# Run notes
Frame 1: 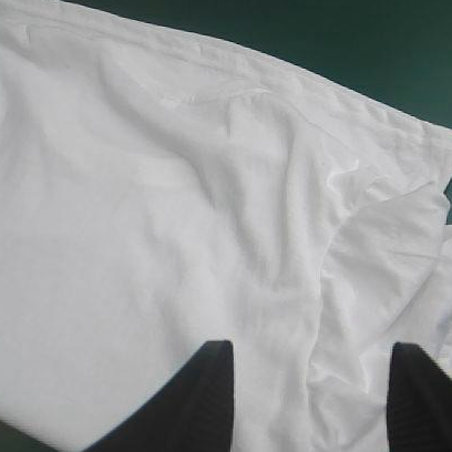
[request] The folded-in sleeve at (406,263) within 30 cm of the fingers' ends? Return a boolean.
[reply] True
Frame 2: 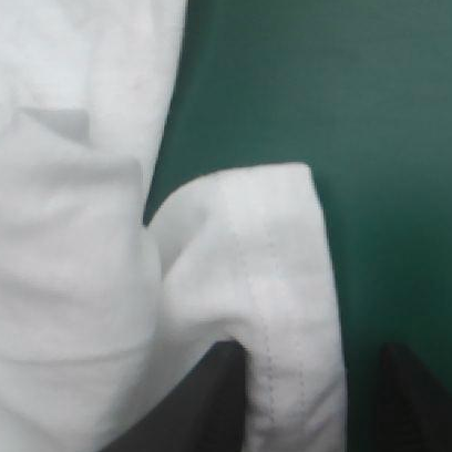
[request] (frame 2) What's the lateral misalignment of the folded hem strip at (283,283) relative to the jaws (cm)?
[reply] Close to 0.6 cm to the left.
